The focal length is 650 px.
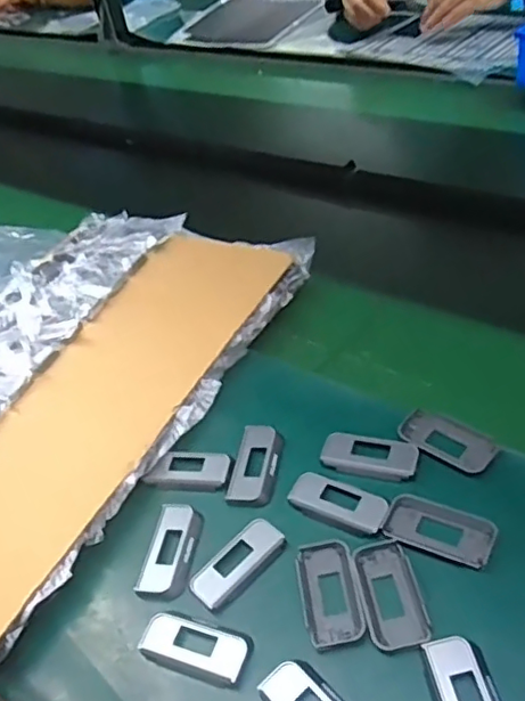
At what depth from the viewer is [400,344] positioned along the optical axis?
618 mm

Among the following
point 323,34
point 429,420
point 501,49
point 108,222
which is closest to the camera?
point 429,420

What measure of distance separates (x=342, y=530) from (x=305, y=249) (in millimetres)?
336

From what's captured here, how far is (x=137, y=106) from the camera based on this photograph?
161.4 cm

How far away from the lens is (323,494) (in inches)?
19.40

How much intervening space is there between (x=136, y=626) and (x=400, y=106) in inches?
40.59

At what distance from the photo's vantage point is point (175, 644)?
0.426 m

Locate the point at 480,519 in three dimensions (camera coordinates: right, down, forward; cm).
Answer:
(15.4, 12.0, 45.0)

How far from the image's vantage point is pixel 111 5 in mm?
1411

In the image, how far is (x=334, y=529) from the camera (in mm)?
469

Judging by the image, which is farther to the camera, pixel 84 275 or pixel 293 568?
pixel 84 275

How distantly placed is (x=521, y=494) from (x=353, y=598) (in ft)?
0.471

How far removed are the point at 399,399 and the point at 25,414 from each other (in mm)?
341

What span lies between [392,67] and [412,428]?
80.0 centimetres

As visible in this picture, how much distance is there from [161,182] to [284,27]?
1.295 feet

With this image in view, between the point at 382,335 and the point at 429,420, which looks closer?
the point at 429,420

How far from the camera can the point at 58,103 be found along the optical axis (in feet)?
5.787

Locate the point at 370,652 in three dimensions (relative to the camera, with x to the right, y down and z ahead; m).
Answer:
(0.070, 0.194, 0.401)

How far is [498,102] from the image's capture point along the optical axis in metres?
1.031

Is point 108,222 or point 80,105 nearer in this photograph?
point 108,222

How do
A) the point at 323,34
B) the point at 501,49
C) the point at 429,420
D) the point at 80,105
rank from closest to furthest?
the point at 429,420
the point at 501,49
the point at 323,34
the point at 80,105

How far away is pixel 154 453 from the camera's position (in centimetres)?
53.6

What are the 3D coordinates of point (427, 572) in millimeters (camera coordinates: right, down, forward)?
(113, 152, 432)
